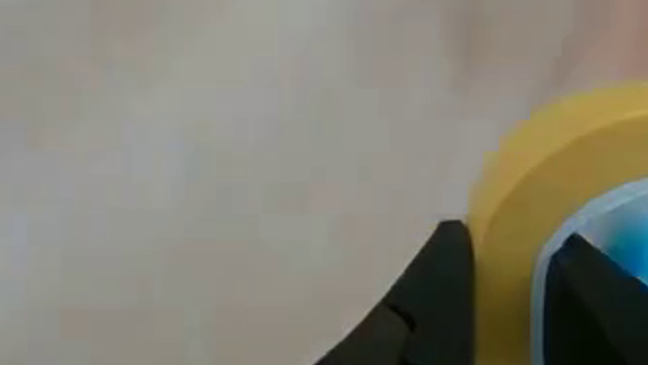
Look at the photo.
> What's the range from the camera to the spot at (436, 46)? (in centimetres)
25.9 centimetres
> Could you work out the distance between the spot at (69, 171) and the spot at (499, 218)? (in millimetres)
161 millimetres
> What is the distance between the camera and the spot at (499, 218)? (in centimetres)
9.2 centimetres
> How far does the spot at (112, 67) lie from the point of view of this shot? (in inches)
8.7 inches
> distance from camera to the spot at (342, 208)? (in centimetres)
24.1 centimetres
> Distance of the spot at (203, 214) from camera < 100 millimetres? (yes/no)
no
